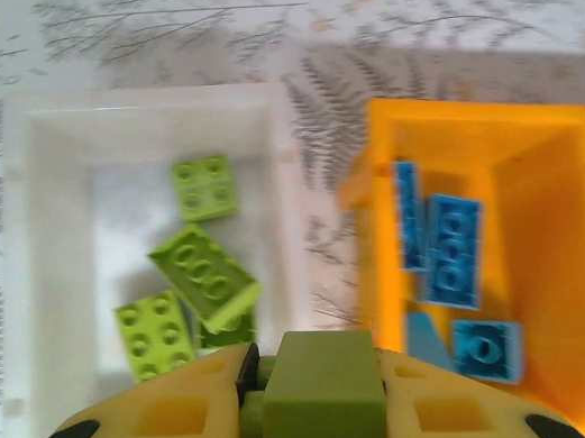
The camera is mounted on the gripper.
**Question:** The lime green lego seen at 319,407 further away than the white container seen at 143,103? (Y/N)
**Answer:** N

**Question:** Point 44,290 further away than point 248,154? (Y/N)
**Answer:** N

**Question:** Point 468,400 further away than point 495,8? (Y/N)
**Answer:** N

